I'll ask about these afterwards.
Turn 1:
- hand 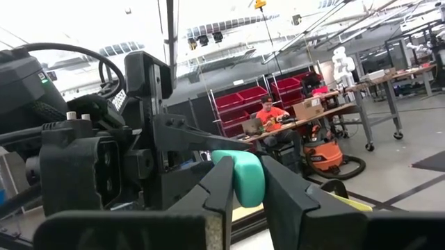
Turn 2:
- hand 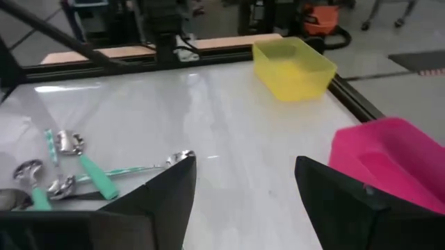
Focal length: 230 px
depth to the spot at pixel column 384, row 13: 3.6 m
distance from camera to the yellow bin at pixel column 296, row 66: 0.6 m
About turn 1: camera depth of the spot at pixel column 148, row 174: 0.2 m
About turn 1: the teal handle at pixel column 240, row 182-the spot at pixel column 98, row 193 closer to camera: the teal handle at pixel column 240, row 182
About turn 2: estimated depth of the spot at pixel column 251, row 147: 0.4 m
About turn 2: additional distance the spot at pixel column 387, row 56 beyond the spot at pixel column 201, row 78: 2.0 m
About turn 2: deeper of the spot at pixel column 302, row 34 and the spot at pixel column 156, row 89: the spot at pixel column 302, row 34
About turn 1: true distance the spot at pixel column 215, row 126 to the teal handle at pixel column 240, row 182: 4.3 m
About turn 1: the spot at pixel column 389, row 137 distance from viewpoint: 3.5 m
